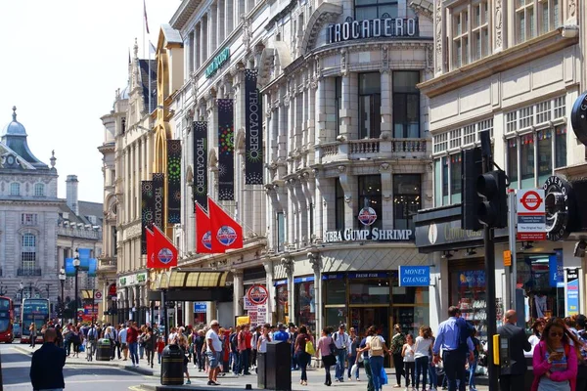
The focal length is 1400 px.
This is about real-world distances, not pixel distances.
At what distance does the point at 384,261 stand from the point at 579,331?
24.8 metres

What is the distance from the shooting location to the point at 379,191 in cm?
4862

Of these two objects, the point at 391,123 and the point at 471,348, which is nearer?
the point at 471,348

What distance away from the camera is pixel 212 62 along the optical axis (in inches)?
2936

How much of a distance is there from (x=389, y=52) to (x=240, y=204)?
19.9 meters

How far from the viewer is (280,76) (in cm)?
5544

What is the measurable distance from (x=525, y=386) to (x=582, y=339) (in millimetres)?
1428

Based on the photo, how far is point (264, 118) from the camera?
60.7 m

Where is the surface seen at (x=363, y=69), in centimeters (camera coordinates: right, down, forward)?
(241, -433, 4841)

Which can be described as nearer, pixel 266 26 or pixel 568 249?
pixel 568 249

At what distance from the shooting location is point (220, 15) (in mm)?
75250

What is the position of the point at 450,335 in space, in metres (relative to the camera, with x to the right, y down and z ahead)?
(2.83, 2.53, 25.31)

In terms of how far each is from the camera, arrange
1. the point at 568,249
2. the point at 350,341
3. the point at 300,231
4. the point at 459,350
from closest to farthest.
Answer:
the point at 459,350
the point at 568,249
the point at 350,341
the point at 300,231

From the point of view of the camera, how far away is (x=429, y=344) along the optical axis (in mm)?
30906

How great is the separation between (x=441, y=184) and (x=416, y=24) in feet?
37.1

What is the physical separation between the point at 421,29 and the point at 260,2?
51.2 feet

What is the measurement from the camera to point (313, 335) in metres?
51.1

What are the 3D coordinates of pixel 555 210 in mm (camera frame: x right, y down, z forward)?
(5611, 325, 30109)

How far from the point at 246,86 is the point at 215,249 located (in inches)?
341

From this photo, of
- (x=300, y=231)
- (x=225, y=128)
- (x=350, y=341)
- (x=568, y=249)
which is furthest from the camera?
(x=225, y=128)

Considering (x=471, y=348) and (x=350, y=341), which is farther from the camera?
(x=350, y=341)

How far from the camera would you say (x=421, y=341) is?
30906 mm

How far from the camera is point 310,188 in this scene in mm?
51844
